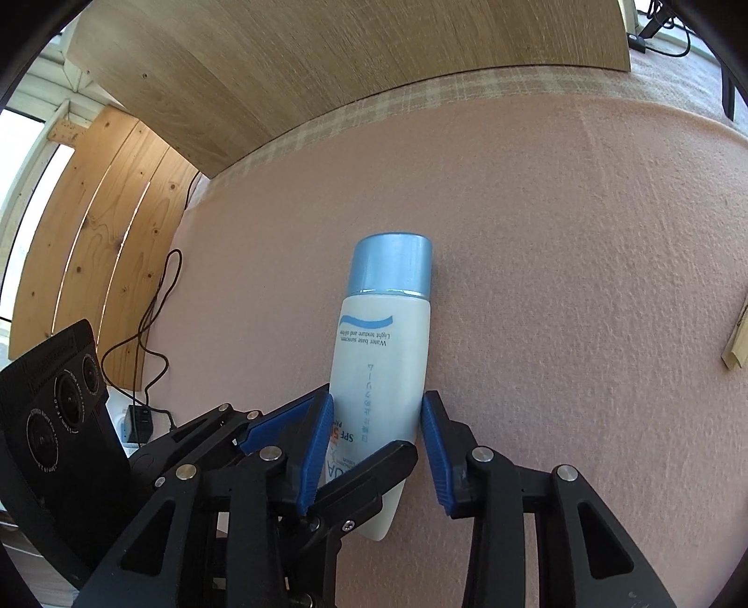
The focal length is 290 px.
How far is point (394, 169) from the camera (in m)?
0.173
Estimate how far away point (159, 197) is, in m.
0.361
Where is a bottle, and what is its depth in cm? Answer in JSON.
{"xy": [377, 376], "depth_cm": 11.3}
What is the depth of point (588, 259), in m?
0.104
